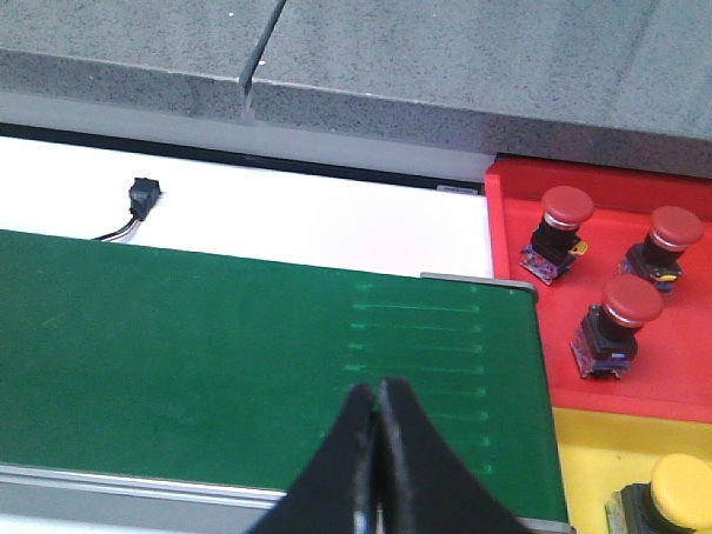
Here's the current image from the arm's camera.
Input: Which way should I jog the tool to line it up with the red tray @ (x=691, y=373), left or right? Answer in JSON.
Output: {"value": "right"}
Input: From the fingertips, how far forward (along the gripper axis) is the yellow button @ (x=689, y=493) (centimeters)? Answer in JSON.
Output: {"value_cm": 13.6}
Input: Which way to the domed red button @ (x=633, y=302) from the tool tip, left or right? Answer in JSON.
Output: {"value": "right"}
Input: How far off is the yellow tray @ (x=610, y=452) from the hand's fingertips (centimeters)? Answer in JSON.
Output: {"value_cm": 31.9}
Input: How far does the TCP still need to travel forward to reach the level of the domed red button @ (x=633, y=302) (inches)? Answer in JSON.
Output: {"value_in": 9.5}
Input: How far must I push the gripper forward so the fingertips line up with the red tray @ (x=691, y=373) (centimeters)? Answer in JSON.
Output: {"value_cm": 27.8}
